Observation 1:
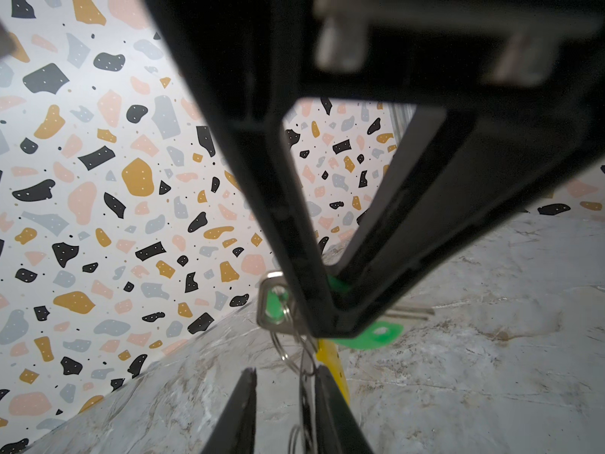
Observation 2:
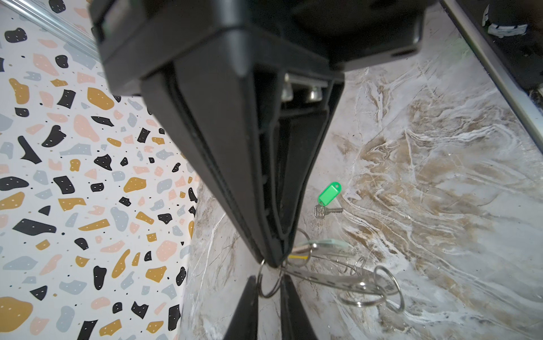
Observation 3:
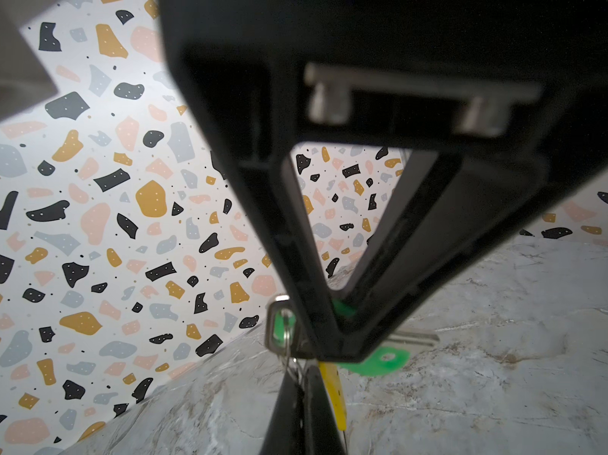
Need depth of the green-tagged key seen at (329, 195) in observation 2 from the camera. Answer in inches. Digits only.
13.4

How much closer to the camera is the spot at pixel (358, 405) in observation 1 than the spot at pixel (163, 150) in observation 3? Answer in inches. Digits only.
7.9

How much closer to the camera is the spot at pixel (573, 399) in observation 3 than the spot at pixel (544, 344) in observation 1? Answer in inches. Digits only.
1.8

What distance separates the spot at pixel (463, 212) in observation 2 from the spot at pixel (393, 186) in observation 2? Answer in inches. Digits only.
3.1

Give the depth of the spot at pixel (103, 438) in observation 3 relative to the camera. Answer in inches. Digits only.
17.2

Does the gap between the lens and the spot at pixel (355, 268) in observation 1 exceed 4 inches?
No

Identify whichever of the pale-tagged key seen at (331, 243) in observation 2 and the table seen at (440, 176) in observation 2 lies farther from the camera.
pale-tagged key

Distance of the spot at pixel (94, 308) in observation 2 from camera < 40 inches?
Yes

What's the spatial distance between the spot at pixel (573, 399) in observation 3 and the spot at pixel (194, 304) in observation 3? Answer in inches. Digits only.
23.3

